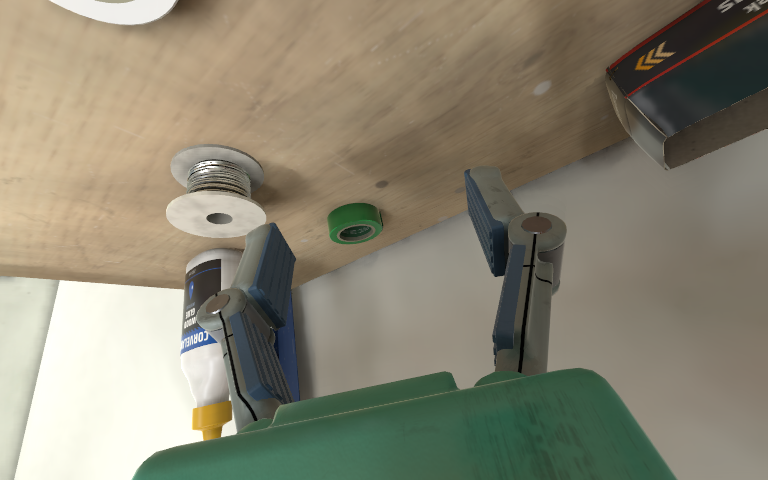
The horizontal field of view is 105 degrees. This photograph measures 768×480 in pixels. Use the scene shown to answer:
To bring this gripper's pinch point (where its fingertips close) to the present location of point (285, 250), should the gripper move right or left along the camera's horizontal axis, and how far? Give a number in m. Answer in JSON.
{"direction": "left", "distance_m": 0.040}

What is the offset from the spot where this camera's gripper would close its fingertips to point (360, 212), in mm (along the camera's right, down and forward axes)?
(-16, -18, 128)

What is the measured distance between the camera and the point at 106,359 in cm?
88.5

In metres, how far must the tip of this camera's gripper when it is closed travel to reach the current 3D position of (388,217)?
0.171

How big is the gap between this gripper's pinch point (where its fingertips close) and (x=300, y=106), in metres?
0.083

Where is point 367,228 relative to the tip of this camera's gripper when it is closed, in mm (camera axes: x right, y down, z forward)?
(-12, -6, 160)

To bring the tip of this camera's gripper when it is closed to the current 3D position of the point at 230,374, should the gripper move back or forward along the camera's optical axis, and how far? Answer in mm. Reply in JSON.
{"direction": "back", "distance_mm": 47}

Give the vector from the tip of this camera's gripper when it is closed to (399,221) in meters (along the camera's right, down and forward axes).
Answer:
(0.020, -0.014, 0.183)

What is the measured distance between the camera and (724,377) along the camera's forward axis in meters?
0.210

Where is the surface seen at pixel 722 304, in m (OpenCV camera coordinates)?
(0.247, 0.047, 0.218)

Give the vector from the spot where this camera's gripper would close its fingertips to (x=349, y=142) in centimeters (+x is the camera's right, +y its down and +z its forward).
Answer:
(-1.8, -5.7, 6.3)

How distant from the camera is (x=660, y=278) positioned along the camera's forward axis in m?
0.240

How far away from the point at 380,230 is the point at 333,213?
0.153ft

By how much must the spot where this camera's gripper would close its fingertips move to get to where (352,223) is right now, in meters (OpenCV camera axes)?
(-0.023, -0.009, 0.127)

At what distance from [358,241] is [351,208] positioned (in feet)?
0.150

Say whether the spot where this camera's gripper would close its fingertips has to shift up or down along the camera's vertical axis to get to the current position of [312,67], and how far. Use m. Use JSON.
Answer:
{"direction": "up", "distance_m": 0.076}

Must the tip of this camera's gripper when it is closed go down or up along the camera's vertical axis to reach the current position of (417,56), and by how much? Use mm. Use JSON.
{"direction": "up", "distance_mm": 84}

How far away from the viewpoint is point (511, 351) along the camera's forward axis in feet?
0.211

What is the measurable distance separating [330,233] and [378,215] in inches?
1.80

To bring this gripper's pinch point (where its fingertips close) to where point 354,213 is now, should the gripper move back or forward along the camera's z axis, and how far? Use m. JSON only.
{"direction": "forward", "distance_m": 0.127}
